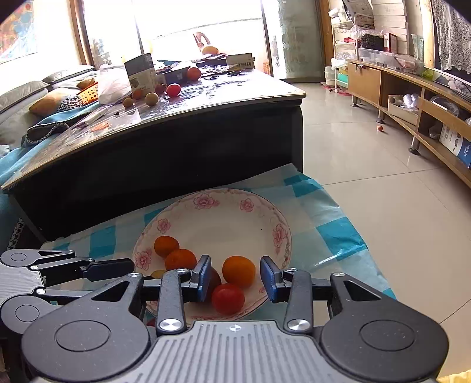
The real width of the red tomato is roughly 28mm.
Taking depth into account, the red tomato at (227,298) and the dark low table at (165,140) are 212mm apart.
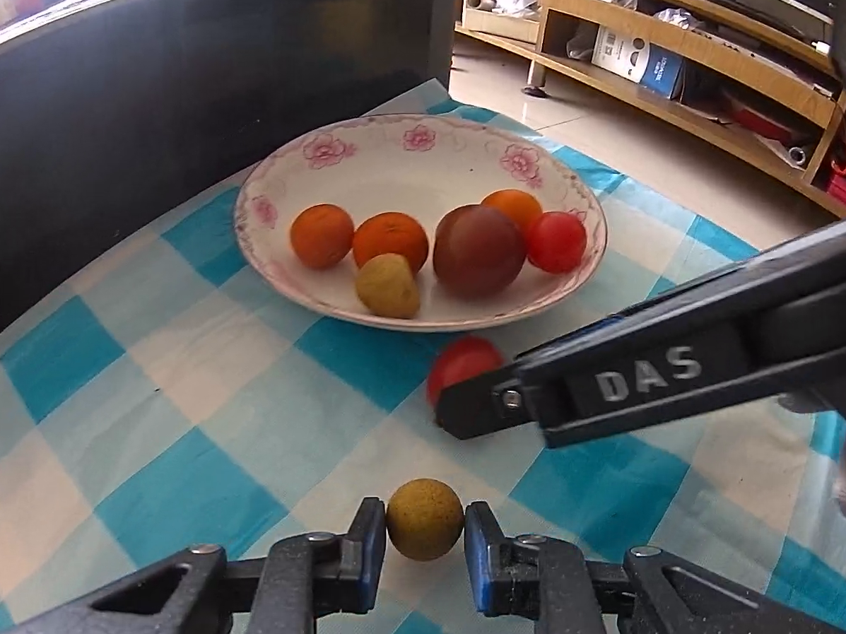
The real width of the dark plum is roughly 41mm.
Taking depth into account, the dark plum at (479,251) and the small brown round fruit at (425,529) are 121mm apart.
